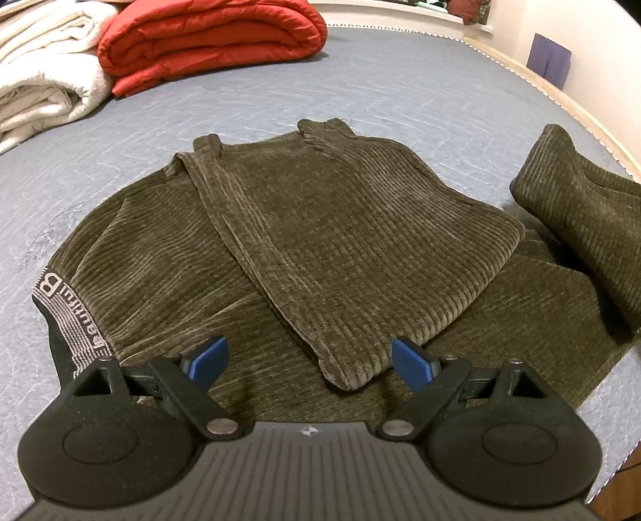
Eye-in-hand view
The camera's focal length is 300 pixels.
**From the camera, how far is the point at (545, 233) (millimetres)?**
282

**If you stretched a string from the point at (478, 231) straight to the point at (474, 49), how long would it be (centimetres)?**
127

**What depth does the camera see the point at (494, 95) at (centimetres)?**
56

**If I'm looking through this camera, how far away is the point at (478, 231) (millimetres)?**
237

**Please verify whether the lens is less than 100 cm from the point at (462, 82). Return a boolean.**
true

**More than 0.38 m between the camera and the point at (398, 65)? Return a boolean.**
true

